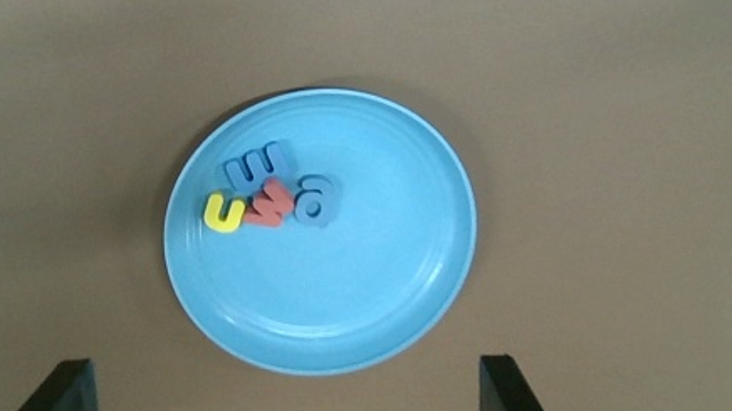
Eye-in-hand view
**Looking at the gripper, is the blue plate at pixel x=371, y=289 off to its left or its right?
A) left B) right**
B) right

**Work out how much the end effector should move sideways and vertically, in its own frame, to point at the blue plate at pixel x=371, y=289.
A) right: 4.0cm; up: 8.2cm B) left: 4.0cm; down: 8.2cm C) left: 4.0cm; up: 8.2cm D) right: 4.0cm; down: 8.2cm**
D) right: 4.0cm; down: 8.2cm

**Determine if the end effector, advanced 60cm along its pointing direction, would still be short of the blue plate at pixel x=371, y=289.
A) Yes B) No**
B) No

